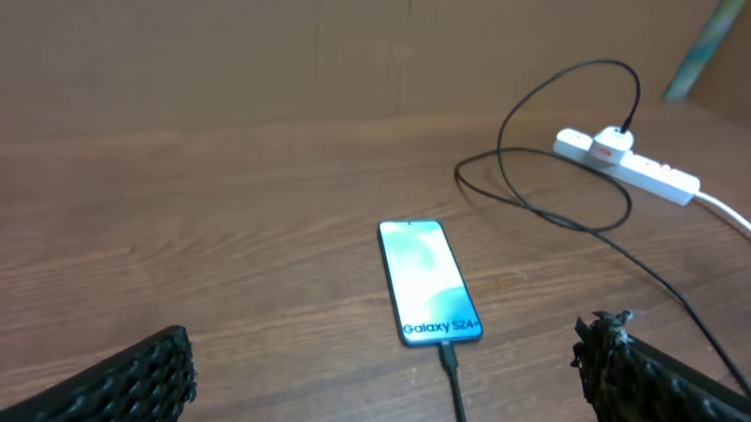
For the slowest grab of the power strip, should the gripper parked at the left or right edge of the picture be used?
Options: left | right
left
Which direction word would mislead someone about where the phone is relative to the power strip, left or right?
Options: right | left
right
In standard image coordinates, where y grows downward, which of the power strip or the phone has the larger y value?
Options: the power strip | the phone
the phone
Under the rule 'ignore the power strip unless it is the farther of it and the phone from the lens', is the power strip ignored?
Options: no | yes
no
